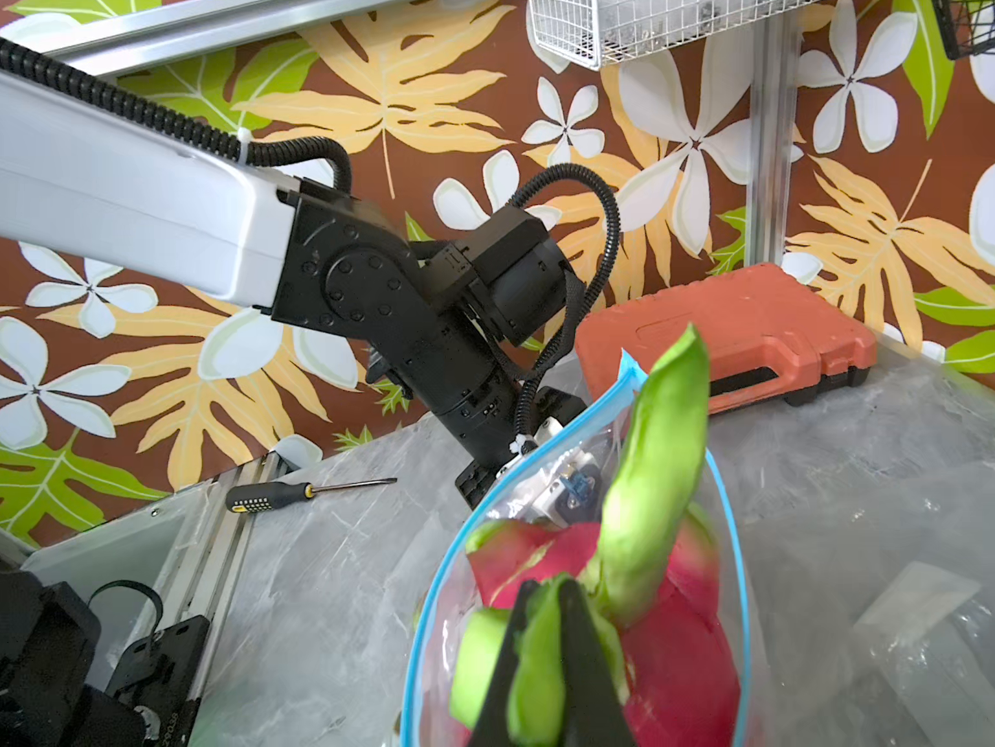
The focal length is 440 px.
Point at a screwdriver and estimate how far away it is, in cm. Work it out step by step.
Position in the image: (260, 497)
Edges: (226, 501), (396, 481)
Span in the image = √((396 − 226)² + (501 − 481)²) = 171 px
True span ≈ 19.0 cm
Depth = focal length × true span / span in the image = 440 × 19.0 / 171 = 48.9 cm
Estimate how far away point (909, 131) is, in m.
0.421
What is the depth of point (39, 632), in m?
0.263
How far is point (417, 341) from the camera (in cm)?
25.1
